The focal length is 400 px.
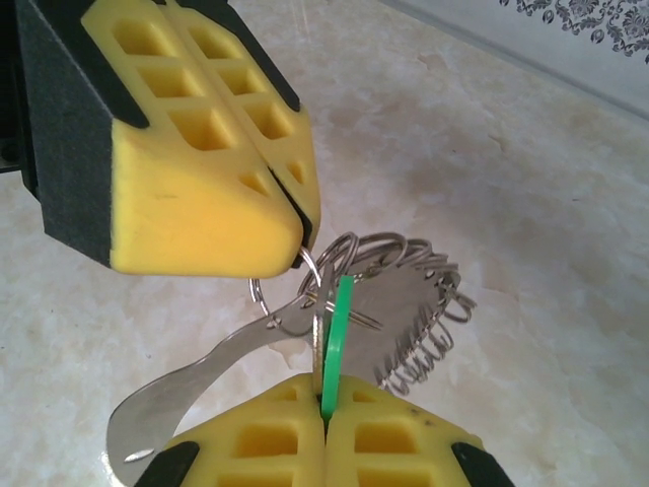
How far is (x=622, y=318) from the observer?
0.328m

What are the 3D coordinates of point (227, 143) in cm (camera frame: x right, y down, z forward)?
(-2.0, -2.1, 8.1)

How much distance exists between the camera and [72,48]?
2.66 inches

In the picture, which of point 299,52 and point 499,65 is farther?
point 299,52

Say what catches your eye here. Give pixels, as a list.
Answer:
- keyring (318, 350)

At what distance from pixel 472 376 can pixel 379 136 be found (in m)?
0.276

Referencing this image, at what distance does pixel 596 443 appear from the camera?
11.31 inches

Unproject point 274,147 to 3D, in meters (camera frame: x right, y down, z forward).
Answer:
(-0.011, -0.022, 0.088)

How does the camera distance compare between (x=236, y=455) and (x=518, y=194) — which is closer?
(x=236, y=455)

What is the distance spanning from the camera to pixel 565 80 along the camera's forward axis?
469 millimetres

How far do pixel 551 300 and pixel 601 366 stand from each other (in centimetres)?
6.2

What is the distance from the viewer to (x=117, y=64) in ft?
0.235

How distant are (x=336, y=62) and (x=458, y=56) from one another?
0.159m

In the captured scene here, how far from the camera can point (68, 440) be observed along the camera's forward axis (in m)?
0.334

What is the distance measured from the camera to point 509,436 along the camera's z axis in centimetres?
29.7

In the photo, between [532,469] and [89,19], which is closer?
[89,19]

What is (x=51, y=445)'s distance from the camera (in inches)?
13.12

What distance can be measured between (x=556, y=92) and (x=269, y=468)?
529 millimetres
